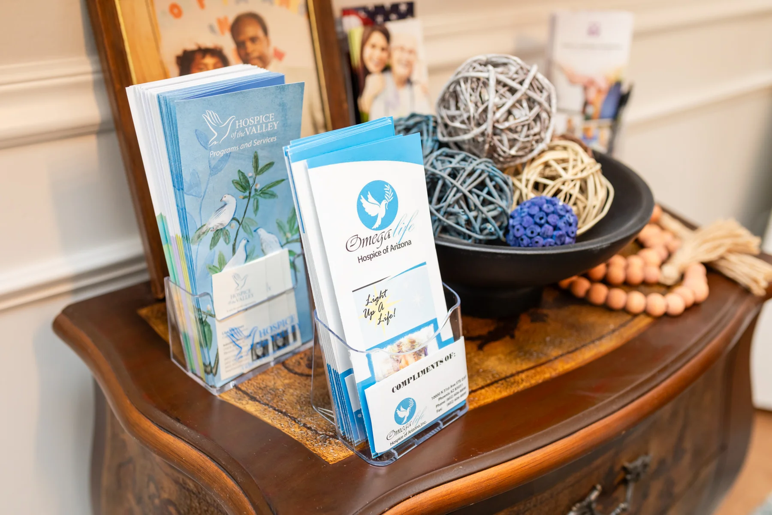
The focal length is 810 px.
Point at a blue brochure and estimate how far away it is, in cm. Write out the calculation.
Pixel: (227, 211)
Edge pixels: (207, 73), (248, 369)
Size in pixels = √((248 - 207)² + (369 - 73)²) = 299 px
Physical size ≈ 21.5 cm
Depth = focal length · physical size / size in pixels = 810 · 21.5 / 299 = 58.2 cm
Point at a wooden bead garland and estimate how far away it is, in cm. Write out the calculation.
Pixel: (641, 274)
Edge pixels: (559, 286), (706, 271)
Size in pixels = √((706 - 559)² + (286 - 271)²) = 148 px
Physical size ≈ 13.7 cm
Depth = focal length · physical size / size in pixels = 810 · 13.7 / 148 = 75.0 cm
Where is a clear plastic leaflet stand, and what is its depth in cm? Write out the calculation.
Pixel: (417, 350)
Edge pixels: (325, 417), (462, 337)
Size in pixels = √((462 - 325)² + (417 - 337)²) = 159 px
Physical size ≈ 11.5 cm
Depth = focal length · physical size / size in pixels = 810 · 11.5 / 159 = 58.6 cm
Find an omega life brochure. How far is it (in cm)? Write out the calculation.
Pixel: (375, 283)
Edge pixels: (347, 127), (405, 440)
Size in pixels = √((405 - 347)² + (440 - 127)²) = 318 px
Physical size ≈ 21.2 cm
Depth = focal length · physical size / size in pixels = 810 · 21.2 / 318 = 54.0 cm
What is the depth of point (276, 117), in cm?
58.1
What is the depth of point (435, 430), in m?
0.584
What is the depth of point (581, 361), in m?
0.659
